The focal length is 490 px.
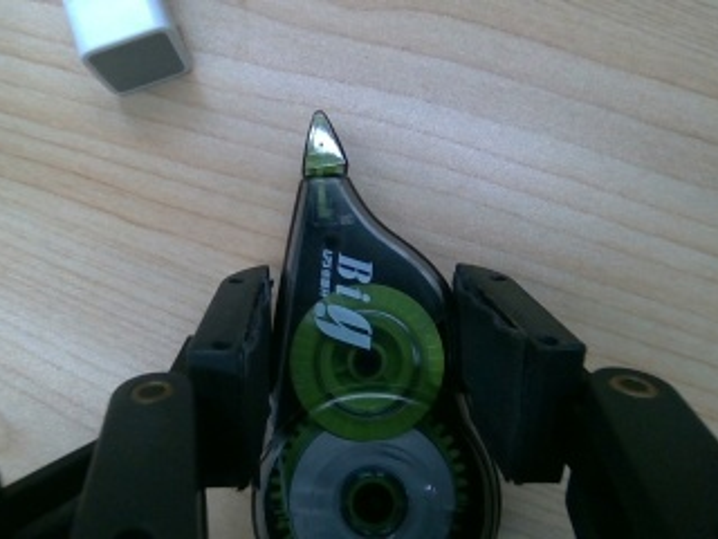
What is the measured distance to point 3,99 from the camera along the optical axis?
0.365 feet

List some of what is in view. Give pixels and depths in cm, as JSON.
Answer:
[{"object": "correction tape dispenser", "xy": [342, 239], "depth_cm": 8.4}, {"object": "small white block", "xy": [126, 37], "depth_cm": 9.5}]

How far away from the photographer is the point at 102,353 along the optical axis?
0.11 m

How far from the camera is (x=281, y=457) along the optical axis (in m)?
0.08

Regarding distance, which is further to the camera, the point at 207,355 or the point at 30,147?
the point at 30,147

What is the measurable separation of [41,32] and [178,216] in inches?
2.29

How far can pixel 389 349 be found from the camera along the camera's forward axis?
82mm

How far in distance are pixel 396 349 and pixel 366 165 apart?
0.05m

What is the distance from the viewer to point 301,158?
4.56 inches

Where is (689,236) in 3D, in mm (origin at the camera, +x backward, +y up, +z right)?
(-122, 8, 79)

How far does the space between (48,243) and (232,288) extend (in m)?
0.06

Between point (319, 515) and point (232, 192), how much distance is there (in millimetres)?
72

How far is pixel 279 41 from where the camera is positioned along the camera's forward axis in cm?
11.8

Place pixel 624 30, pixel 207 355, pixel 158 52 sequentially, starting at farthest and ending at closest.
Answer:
pixel 624 30 > pixel 158 52 > pixel 207 355

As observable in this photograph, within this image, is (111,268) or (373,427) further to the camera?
(111,268)

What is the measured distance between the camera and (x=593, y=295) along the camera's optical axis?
119 millimetres

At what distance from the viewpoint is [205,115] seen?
0.12 m

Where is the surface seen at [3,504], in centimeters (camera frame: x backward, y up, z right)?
(-5.2, -2.7, -4.0)
